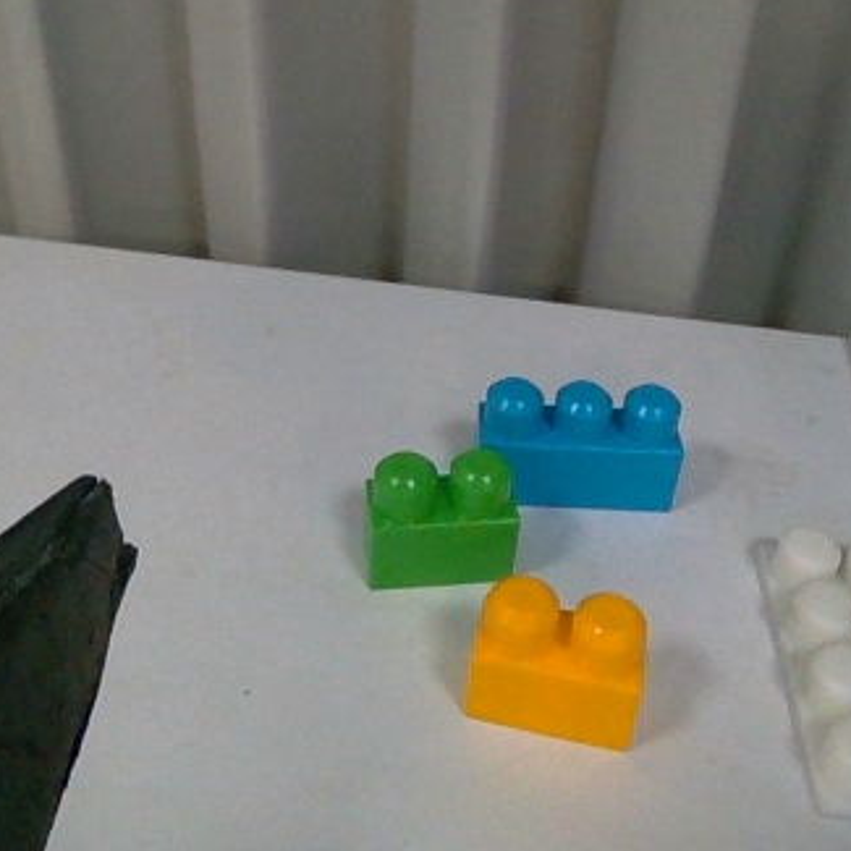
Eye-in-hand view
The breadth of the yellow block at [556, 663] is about 6.3 centimetres.
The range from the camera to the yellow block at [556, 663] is 38.4 centimetres.
